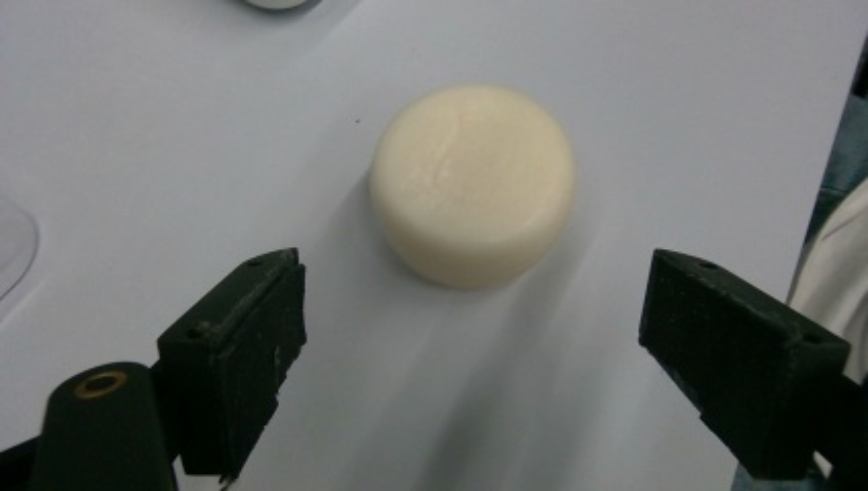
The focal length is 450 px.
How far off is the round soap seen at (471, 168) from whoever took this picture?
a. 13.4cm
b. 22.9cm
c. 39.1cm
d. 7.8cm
a
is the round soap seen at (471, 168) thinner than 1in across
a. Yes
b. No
b
